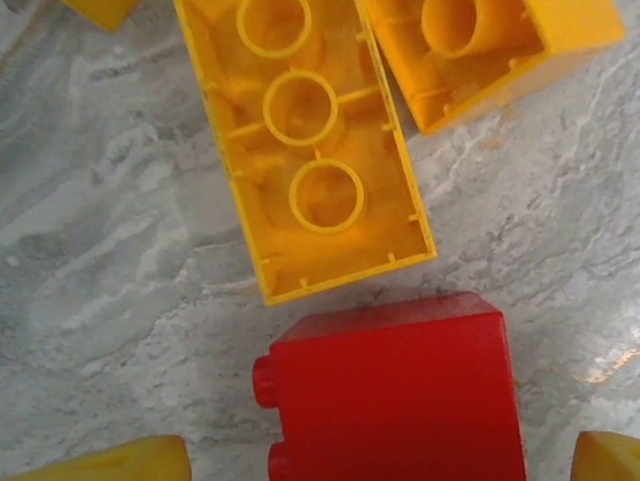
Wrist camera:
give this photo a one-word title bricks
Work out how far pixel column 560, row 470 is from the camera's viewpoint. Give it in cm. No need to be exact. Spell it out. eleven centimetres
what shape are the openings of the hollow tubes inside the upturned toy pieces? they're round, like little rings.
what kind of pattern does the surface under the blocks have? it has a grey and white marbled pattern with streaky veins.
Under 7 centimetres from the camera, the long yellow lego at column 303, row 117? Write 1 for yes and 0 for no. 0
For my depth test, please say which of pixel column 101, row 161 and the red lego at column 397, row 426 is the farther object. pixel column 101, row 161
